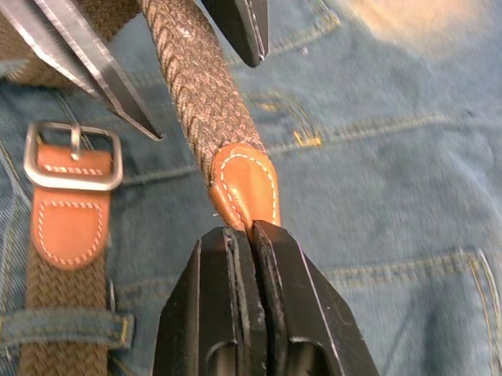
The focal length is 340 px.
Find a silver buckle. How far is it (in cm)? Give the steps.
Pixel: (46, 179)
Edge pixels: (24, 151), (121, 162)
Span in pixels = √((121 − 24)² + (162 − 151)²) = 98 px
Real span ≈ 3.8 cm
Distance from the camera = focal length × real span / span in pixels = 340 × 3.8 / 98 = 13.2 cm
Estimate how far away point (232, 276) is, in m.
0.071
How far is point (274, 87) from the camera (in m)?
0.215
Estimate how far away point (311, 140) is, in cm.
19.7
